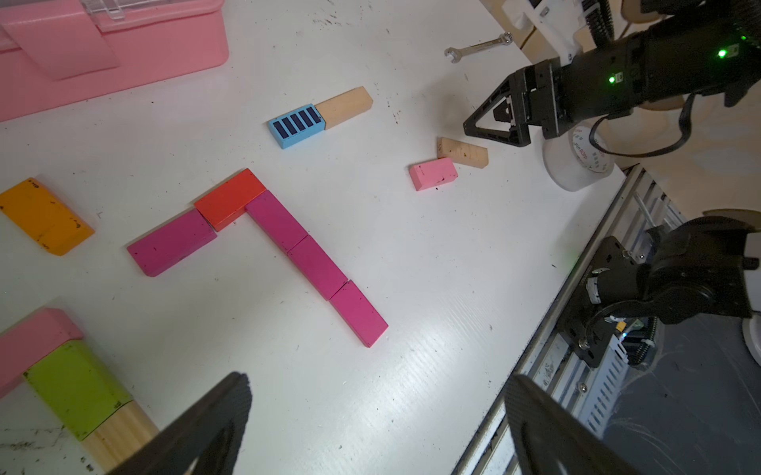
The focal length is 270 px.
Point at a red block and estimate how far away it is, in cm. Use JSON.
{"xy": [230, 199], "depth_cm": 25.5}
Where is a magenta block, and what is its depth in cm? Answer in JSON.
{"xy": [173, 242], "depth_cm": 23.2}
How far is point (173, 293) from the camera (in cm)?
23.2
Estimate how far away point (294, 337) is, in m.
0.251
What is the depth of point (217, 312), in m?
0.237
